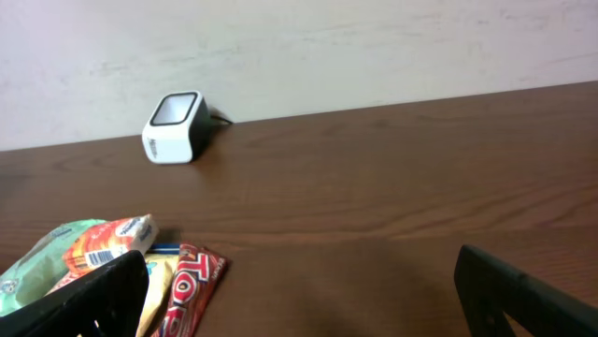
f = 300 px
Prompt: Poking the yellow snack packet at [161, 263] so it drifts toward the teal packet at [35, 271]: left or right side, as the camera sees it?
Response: right

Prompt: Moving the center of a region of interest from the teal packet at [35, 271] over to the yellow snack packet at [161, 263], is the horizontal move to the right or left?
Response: right

